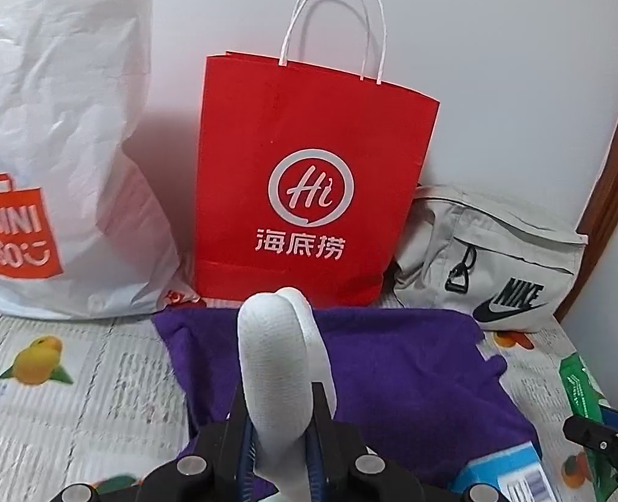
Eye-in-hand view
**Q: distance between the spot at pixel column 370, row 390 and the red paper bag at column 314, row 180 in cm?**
21.9 centimetres.

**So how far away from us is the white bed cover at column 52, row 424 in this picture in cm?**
24.3 centimetres.

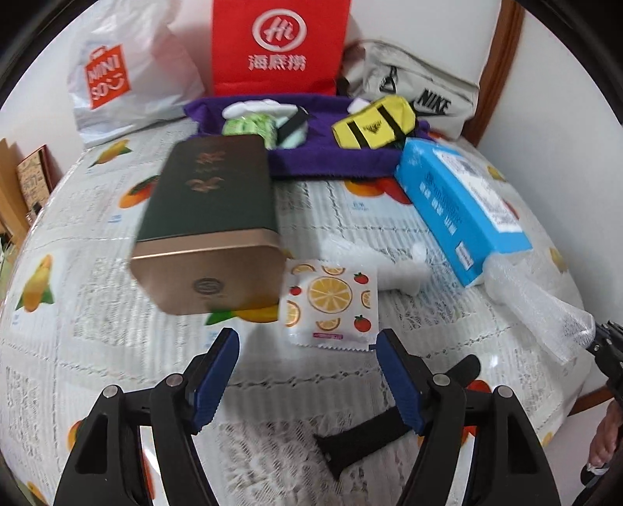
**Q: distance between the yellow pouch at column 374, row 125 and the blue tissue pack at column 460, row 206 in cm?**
16.3 centimetres.

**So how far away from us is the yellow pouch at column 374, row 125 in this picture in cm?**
25.5 centimetres.

